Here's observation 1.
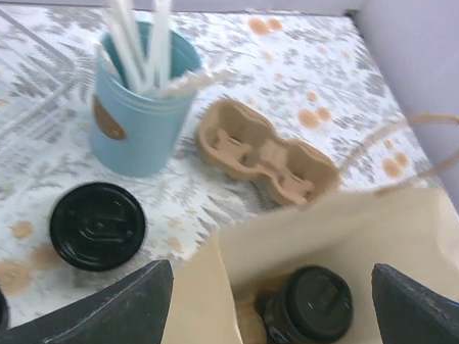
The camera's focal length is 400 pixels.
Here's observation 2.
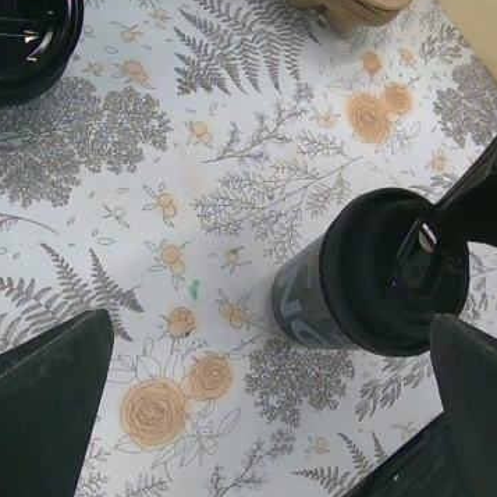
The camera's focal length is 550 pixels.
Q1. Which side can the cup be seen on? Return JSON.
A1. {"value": "right"}

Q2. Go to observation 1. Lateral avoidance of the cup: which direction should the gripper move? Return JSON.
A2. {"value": "right"}

